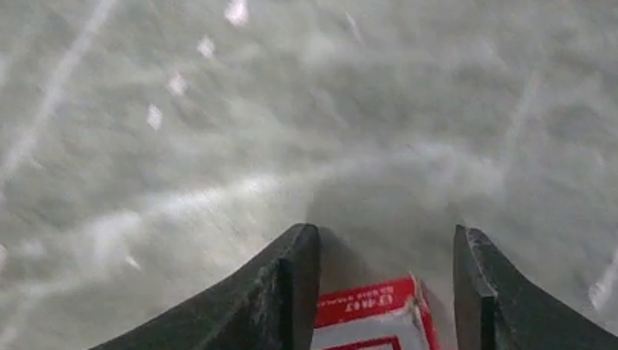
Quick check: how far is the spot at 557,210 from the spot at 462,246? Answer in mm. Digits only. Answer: 33
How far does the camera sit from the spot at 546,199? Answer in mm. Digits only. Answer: 145
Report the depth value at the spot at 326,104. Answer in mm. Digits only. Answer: 147
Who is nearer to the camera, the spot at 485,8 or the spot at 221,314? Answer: spot at 221,314
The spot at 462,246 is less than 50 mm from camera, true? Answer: no
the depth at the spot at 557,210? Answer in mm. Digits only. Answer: 145
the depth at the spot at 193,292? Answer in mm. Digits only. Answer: 163
